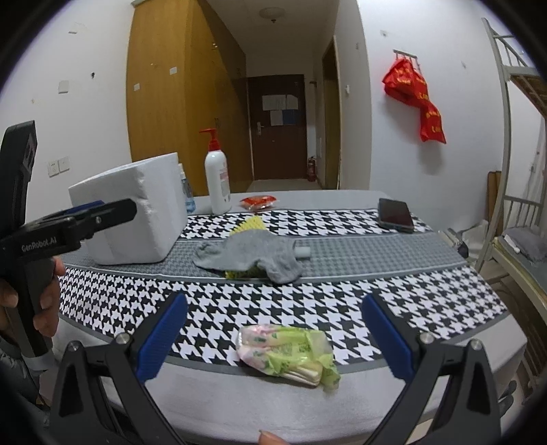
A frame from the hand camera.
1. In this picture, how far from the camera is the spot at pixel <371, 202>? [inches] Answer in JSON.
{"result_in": 19.5}
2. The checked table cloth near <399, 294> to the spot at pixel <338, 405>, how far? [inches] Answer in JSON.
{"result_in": 6.1}
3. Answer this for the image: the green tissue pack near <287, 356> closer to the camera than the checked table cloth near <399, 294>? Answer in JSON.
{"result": true}
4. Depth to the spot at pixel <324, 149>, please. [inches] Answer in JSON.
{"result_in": 109.5}
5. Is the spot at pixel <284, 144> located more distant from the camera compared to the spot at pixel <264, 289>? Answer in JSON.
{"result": true}
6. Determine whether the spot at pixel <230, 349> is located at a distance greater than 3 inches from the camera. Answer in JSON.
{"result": true}
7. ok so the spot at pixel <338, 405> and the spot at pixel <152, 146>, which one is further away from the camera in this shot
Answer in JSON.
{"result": "spot at pixel <152, 146>"}
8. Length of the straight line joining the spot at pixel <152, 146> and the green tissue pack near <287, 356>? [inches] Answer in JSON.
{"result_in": 67.7}
